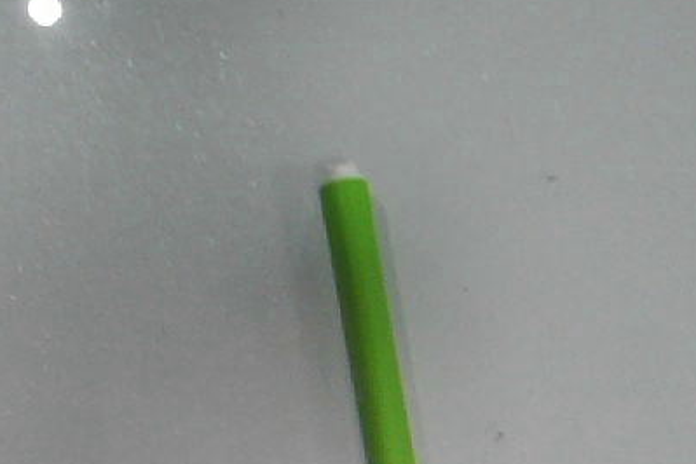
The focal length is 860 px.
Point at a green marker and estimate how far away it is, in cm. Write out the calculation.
Pixel: (348, 203)
Endpoints: (353, 374), (399, 366)
Span in the image = √((399 - 353)² + (374 - 366)²) = 47 px
Real span ≈ 1.5 cm
Distance from the camera = focal length · real span / span in the image = 860 · 1.5 / 47 = 27.4 cm
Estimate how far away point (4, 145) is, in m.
0.297
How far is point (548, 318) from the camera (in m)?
0.279
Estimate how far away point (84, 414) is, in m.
0.289
